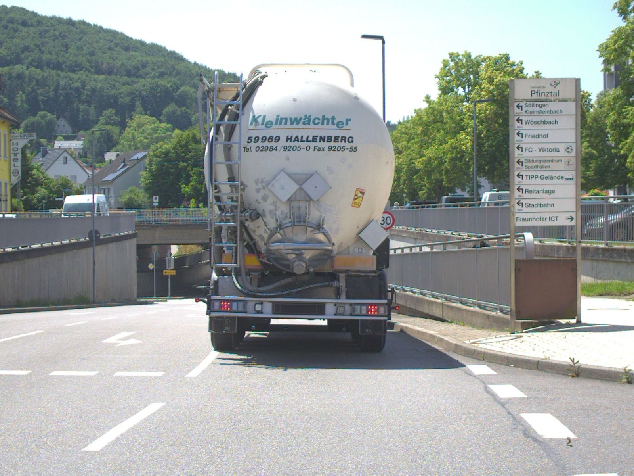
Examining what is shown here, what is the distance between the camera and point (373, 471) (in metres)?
8.47

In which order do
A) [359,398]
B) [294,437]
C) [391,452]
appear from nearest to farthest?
[391,452] → [294,437] → [359,398]

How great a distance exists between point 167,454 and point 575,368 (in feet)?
23.7

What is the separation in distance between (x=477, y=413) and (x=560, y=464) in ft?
9.34

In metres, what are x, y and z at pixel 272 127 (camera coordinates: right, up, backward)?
(-0.57, 1.38, -17.09)

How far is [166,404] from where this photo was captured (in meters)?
12.2

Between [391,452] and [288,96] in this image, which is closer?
[391,452]

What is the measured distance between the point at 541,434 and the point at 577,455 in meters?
1.05

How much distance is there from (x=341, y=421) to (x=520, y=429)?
1.46 m

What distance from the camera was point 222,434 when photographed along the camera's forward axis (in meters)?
10.1

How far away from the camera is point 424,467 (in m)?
8.54

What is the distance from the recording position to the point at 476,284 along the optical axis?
27.3 metres

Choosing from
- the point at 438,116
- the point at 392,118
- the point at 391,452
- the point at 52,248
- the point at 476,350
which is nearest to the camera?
the point at 391,452

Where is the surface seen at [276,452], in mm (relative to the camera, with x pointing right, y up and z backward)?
(-275, -1444, -9205)

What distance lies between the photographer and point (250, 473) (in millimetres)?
8368

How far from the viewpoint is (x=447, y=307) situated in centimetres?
3048

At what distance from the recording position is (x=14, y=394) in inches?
518

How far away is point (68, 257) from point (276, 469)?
48.1m

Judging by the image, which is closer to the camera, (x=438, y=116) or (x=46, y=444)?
(x=46, y=444)

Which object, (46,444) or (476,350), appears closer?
(46,444)

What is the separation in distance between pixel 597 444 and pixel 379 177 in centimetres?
811

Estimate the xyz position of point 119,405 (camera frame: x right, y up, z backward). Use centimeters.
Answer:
(-178, -150, -1221)

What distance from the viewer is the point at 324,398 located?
1285cm
